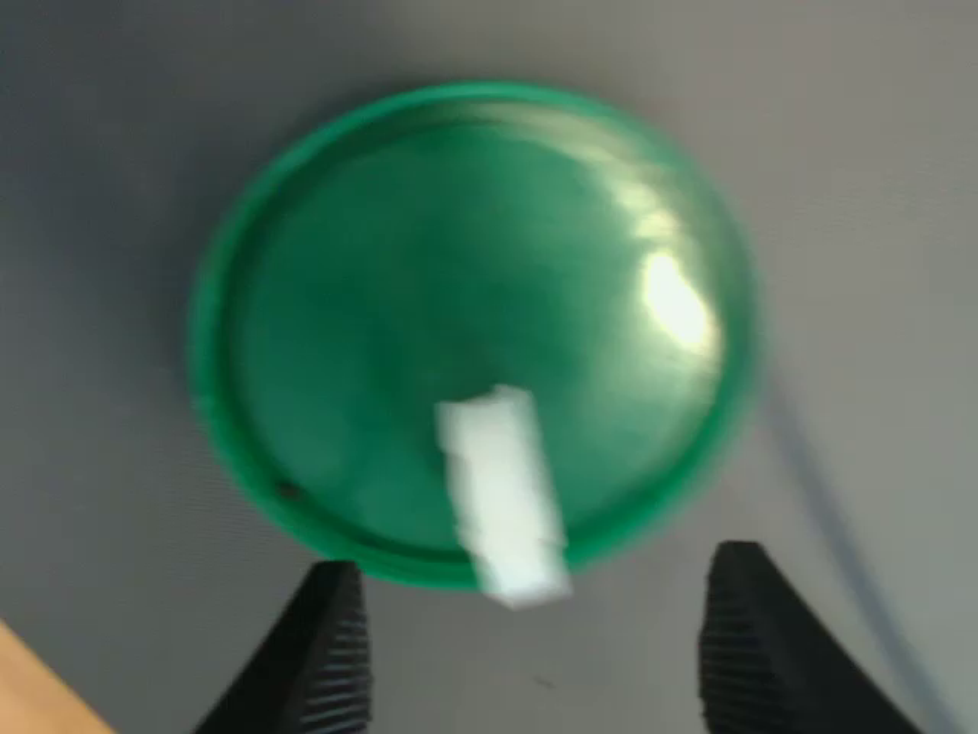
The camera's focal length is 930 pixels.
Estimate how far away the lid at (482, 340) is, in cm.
15.3
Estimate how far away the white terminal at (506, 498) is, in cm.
16.6
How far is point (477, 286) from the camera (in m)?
0.148
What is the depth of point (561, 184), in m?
0.142
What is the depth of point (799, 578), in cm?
17.8
